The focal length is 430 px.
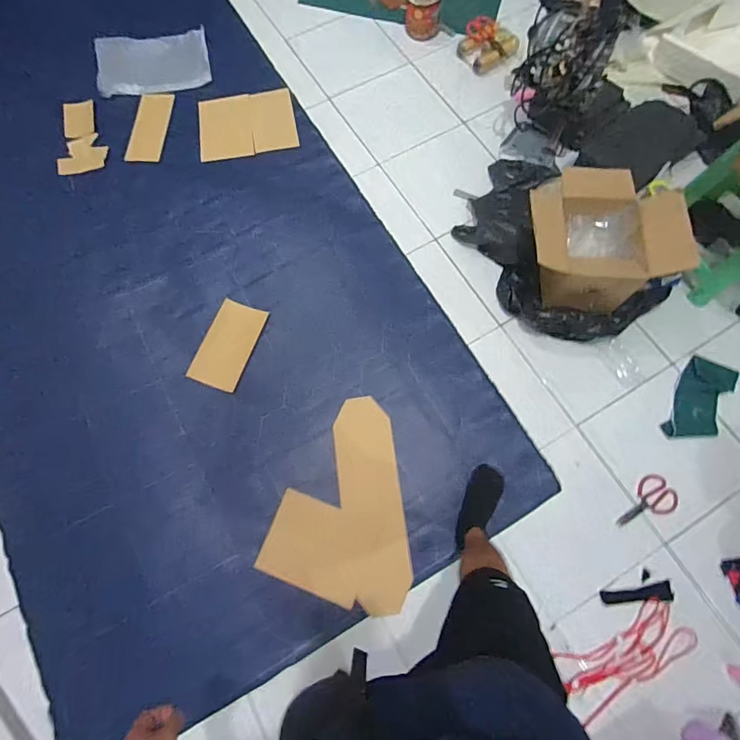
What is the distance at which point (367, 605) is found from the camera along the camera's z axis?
1200 mm

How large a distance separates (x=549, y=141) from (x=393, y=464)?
132.8cm

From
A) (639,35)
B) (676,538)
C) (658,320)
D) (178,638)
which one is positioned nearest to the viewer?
(178,638)

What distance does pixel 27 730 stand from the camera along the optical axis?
3.699ft

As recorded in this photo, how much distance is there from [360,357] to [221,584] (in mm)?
793

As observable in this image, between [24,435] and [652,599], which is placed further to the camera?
[24,435]

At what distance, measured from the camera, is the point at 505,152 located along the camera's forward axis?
165.1 centimetres

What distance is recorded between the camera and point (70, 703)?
3.678 feet

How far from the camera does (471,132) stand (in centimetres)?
167.9

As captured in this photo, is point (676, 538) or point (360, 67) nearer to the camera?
point (676, 538)

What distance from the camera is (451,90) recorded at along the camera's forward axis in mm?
1753

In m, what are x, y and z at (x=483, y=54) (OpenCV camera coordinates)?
(0.470, -1.314, 1.769)

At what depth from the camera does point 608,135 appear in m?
1.77

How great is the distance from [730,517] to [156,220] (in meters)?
2.17

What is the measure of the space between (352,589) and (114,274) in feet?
4.39

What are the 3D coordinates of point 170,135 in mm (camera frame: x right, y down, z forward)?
(-815, -960, 1738)

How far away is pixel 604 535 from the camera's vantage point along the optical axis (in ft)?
4.18

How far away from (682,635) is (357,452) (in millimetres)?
1035

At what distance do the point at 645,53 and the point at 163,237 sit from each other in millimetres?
2002

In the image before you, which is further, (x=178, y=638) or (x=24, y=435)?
(x=24, y=435)

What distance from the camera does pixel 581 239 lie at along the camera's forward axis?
4.611ft

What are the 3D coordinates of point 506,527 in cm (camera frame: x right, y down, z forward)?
(41.4, 47.8, 129.0)

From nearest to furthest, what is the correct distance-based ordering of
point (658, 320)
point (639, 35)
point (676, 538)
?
point (676, 538), point (658, 320), point (639, 35)
